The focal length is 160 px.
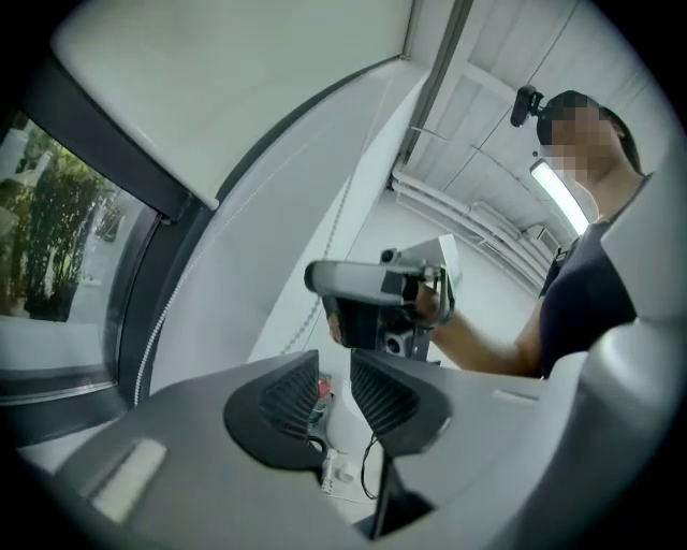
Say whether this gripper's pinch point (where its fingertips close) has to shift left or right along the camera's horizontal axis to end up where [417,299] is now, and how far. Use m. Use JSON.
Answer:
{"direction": "right", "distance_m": 0.071}

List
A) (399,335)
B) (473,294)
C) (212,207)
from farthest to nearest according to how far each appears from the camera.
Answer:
(473,294)
(212,207)
(399,335)

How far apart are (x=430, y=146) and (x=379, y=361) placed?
2.147m

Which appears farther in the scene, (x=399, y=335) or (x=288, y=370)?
(x=399, y=335)

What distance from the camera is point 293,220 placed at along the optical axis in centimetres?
28.2

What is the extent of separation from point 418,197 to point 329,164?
1.829 meters

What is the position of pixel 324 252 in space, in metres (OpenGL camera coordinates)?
(-0.036, 0.046, -0.400)

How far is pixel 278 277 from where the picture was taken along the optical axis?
0.262 metres

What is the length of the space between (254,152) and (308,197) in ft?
0.643

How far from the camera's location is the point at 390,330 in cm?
17.0

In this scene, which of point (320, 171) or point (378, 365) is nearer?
point (378, 365)

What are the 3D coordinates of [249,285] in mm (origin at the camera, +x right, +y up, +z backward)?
(-155, -24, -260)

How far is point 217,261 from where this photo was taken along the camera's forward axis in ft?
0.886

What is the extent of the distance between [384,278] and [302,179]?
11.02 inches

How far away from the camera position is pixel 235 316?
250 mm

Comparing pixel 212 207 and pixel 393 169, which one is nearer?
pixel 212 207

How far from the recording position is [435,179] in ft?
5.706

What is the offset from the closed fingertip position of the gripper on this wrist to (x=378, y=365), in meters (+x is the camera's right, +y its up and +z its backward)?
(0.013, 0.004, 0.032)

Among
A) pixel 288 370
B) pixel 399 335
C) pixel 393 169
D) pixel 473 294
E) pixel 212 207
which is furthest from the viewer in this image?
pixel 473 294

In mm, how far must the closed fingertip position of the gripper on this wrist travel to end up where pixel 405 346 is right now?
78

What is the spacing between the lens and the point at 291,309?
0.358m

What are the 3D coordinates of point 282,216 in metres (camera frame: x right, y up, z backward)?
(-0.104, 0.102, -0.284)

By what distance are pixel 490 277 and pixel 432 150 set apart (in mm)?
1888

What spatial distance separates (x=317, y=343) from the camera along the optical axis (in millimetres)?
1568

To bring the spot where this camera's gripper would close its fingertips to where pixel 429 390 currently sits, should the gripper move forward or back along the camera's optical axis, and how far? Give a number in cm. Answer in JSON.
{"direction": "back", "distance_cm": 6.1}

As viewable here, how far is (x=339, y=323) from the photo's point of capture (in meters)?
0.177

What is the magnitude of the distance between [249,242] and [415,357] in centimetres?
31.4
